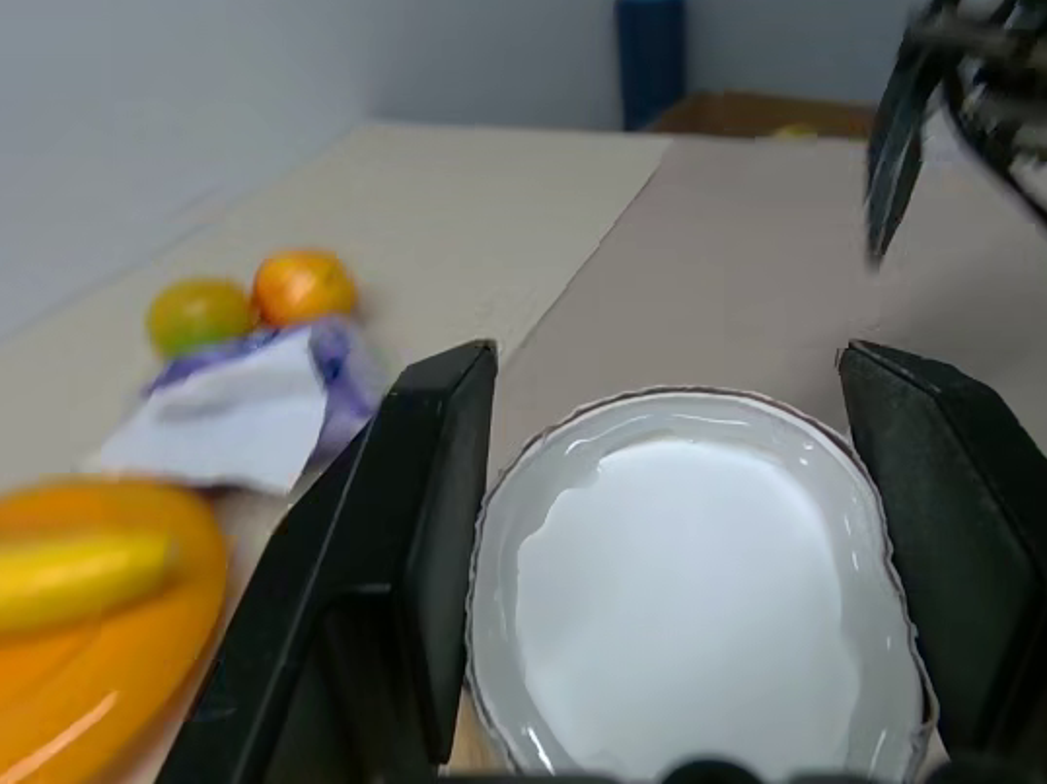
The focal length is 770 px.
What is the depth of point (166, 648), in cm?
31.0
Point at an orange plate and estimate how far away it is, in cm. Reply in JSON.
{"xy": [69, 695], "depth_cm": 28.8}
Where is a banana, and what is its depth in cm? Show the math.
Location: (47, 580)
Endpoints: (71, 536), (79, 619)
Span in the image = sqrt((79 - 71)^2 + (619 - 536)^2) = 83 px
True span ≈ 3.4 cm
Depth = focal length * true span / span in the image = 770 * 3.4 / 83 = 31.5 cm
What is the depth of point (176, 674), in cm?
30.7
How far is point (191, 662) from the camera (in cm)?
31.9
